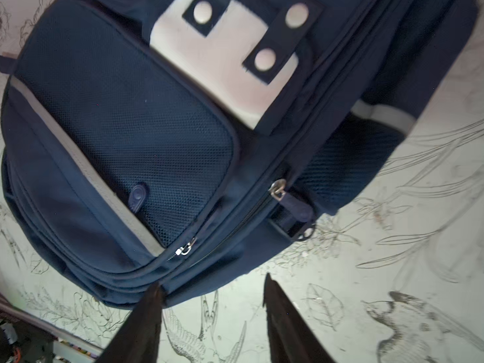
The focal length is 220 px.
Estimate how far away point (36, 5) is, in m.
0.337
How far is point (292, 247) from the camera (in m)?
0.243
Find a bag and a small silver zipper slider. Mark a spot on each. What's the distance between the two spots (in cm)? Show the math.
Bag: at (210, 106), depth ≈ 15.7 cm
Small silver zipper slider: at (183, 250), depth ≈ 16.6 cm
Offset in the image plane ≈ 10.0 cm
Depth offset = 16.6 - 15.7 = 0.9 cm
Straight-line distance = sqrt(offset in the image plane^2 + depth offset^2) = sqrt(10.0^2 + 0.9^2) = 10.0 cm
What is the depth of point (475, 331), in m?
0.200
